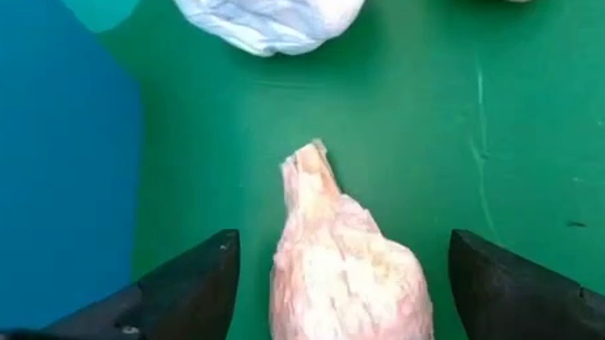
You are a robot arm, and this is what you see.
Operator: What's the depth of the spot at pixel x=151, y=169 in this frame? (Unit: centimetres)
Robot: 14 cm
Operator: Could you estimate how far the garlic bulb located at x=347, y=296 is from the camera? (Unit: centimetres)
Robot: 9 cm
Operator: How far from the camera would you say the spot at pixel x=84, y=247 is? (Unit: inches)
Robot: 4 in
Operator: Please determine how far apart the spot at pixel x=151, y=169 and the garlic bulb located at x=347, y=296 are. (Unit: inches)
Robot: 3 in
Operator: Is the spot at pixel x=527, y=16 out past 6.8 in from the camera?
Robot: no
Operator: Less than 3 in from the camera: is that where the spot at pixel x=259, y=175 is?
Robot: no
